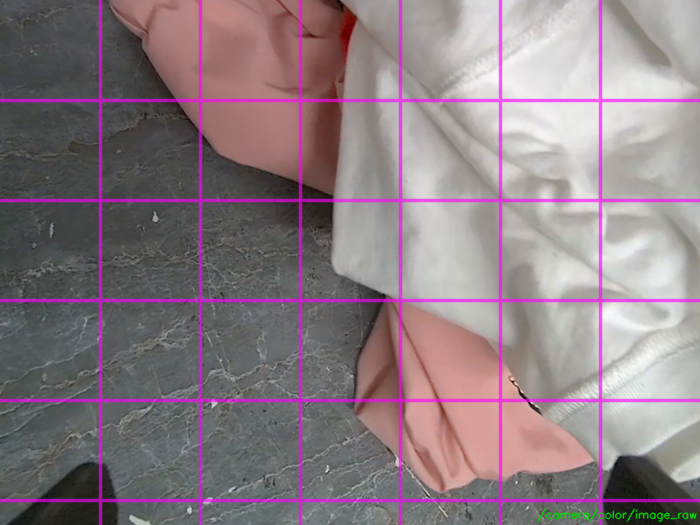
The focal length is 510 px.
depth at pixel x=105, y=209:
8.8 inches
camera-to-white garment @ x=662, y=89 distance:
6.6 inches
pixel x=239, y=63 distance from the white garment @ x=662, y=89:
6.8 inches
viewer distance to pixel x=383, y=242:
7.9 inches
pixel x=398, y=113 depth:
7.5 inches
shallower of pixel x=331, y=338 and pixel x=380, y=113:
Pixel x=380, y=113
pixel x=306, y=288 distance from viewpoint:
10.1 inches
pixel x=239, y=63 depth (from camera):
9.1 inches
